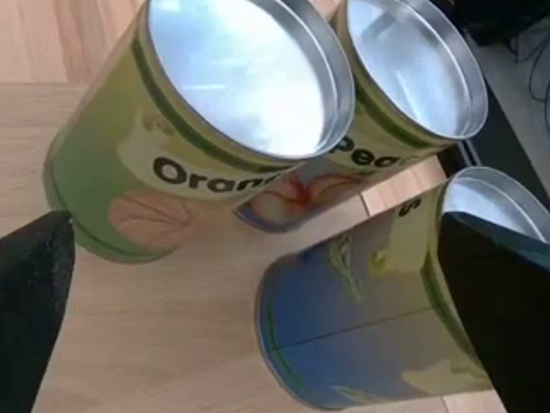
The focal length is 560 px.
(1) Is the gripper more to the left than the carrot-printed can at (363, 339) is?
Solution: yes
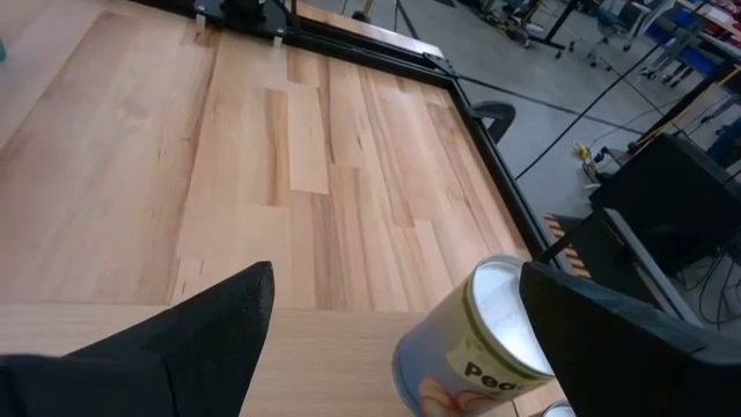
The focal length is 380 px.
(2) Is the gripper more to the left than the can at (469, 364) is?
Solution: yes
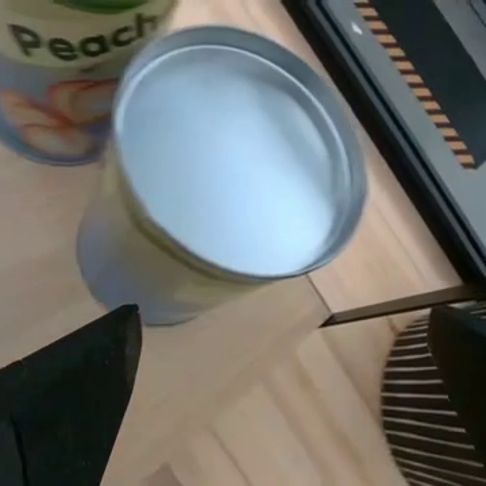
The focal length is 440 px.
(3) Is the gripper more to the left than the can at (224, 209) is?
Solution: no
